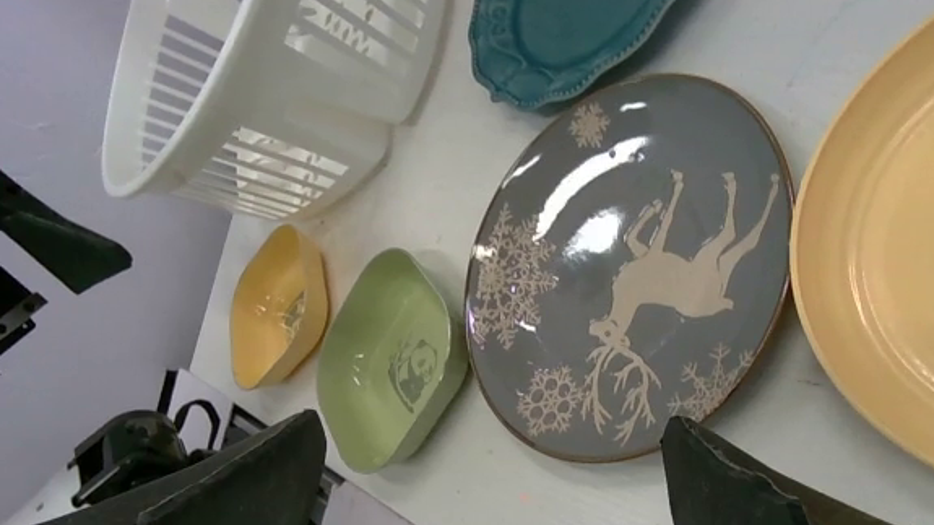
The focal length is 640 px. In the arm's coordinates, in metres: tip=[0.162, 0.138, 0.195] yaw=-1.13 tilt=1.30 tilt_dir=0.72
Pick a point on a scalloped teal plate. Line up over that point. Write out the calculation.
Scalloped teal plate: at (557, 17)
Going straight down, the gripper lands at: (791, 482)
Offset right in the image ≈ -0.115 m
Offset up in the image ≈ 0.317 m
Image right, in the arm's axes = (cos(yaw), sin(yaw)) = (cos(-1.13), sin(-1.13)) = (0.427, -0.904)
Image up, in the arm's axes = (-sin(yaw), cos(yaw)) = (0.904, 0.427)
Move = offset right × image right + offset up × image up = -0.115 × (0.427, -0.904) + 0.317 × (0.904, 0.427) = (0.237, 0.239) m
Target = tip + move = (0.162, 0.138) + (0.237, 0.239) = (0.399, 0.377) m
Distance to move = √(0.237² + 0.239²) = 0.337 m
Lined up to begin with (within 0.02 m)? 0.337 ≥ 0.02, so no
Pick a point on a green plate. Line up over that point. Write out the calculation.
Green plate: at (392, 363)
Going straight down, the gripper lands at: (791, 482)
Offset right in the image ≈ -0.295 m
Offset up in the image ≈ 0.108 m
Image right, in the arm's axes = (cos(yaw), sin(yaw)) = (cos(-1.13), sin(-1.13)) = (0.427, -0.904)
Image up, in the arm's axes = (-sin(yaw), cos(yaw)) = (0.904, 0.427)
Move = offset right × image right + offset up × image up = -0.295 × (0.427, -0.904) + 0.108 × (0.904, 0.427) = (-0.028, 0.313) m
Target = tip + move = (0.162, 0.138) + (-0.028, 0.313) = (0.134, 0.451) m
Distance to move = √((-0.028)² + 0.313²) = 0.314 m
Lined up to begin with (within 0.02 m)? 0.314 ≥ 0.02, so no
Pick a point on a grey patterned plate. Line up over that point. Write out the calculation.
Grey patterned plate: at (626, 285)
Going straight down, the gripper lands at: (791, 482)
Offset right in the image ≈ -0.074 m
Offset up in the image ≈ 0.110 m
Image right, in the arm's axes = (cos(yaw), sin(yaw)) = (cos(-1.13), sin(-1.13)) = (0.427, -0.904)
Image up, in the arm's axes = (-sin(yaw), cos(yaw)) = (0.904, 0.427)
Move = offset right × image right + offset up × image up = -0.074 × (0.427, -0.904) + 0.110 × (0.904, 0.427) = (0.068, 0.114) m
Target = tip + move = (0.162, 0.138) + (0.068, 0.114) = (0.230, 0.252) m
Distance to move = √(0.068² + 0.114²) = 0.133 m
Lined up to begin with (within 0.02 m)? 0.133 ≥ 0.02, so no
